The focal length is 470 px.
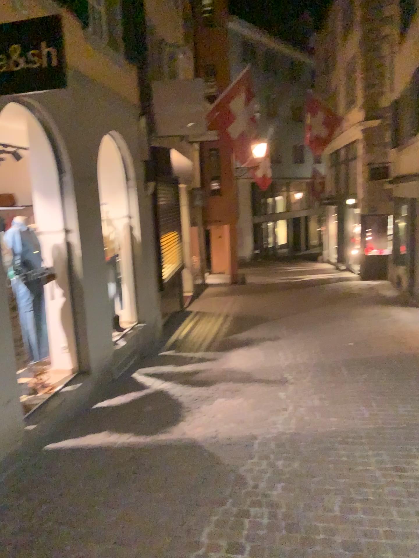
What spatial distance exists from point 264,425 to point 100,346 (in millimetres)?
1967

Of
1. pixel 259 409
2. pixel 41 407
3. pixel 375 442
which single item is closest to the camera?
pixel 375 442

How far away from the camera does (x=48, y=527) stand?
104 inches

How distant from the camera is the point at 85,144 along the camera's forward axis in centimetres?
475

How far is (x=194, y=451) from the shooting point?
3533 millimetres

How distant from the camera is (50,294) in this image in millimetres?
4426

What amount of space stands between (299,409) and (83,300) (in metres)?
2.37

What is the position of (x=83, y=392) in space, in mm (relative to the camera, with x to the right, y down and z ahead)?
(-1251, 1191, 4637)

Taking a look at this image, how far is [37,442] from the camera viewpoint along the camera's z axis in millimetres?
3717

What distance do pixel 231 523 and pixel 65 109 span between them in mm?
3817

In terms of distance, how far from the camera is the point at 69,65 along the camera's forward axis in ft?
15.4

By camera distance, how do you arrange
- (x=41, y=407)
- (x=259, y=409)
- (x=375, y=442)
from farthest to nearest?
1. (x=259, y=409)
2. (x=41, y=407)
3. (x=375, y=442)

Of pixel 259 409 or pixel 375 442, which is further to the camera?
pixel 259 409

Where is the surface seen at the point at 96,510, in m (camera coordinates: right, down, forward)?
(-0.68, 1.43, 2.81)

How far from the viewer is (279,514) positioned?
2.71 m

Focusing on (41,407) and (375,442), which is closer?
(375,442)

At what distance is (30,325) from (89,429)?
1.05 meters

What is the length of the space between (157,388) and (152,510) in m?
2.19

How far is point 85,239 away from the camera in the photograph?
471cm

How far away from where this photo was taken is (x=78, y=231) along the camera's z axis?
4.64 m

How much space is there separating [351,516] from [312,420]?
1382 millimetres

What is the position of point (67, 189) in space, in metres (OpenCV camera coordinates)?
(-1.37, -0.81, 4.52)
